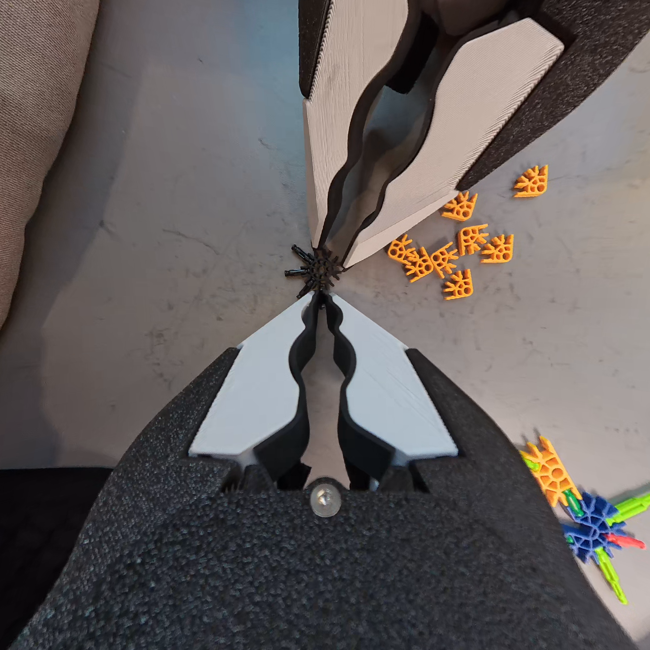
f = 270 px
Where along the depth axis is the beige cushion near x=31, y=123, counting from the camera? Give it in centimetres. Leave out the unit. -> 12.5
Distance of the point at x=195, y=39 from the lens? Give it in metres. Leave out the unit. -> 0.150
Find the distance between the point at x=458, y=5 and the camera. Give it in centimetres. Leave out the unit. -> 8.9
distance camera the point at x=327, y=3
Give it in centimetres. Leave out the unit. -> 8.3
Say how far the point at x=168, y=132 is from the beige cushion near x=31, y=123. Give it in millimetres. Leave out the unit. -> 57
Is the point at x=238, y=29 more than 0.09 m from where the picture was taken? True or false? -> True.
